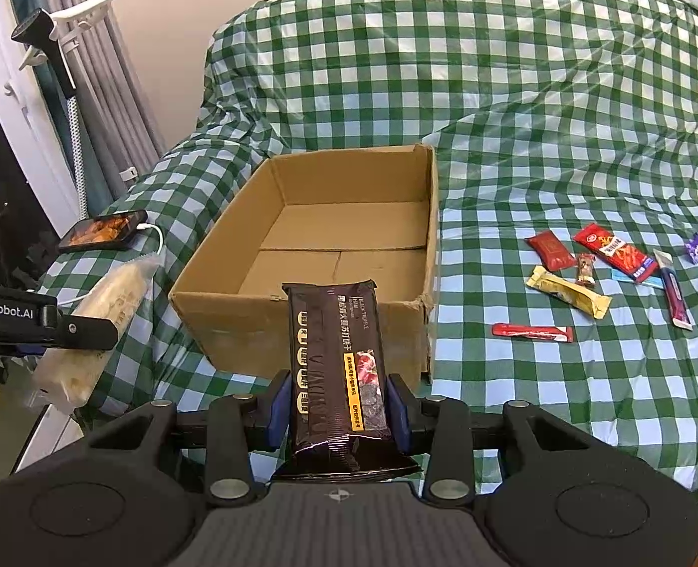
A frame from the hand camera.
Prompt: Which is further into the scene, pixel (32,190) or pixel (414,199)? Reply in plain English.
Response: Farther: pixel (32,190)

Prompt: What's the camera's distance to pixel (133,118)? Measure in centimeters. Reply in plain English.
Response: About 91 centimeters.

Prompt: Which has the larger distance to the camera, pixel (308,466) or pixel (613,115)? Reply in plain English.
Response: That's pixel (613,115).

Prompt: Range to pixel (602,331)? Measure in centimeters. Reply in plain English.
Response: Estimated at 38 centimeters.

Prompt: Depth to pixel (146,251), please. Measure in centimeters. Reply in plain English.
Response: It's about 46 centimeters away.

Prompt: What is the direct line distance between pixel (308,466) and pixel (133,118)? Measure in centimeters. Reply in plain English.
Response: About 117 centimeters, straight-line.

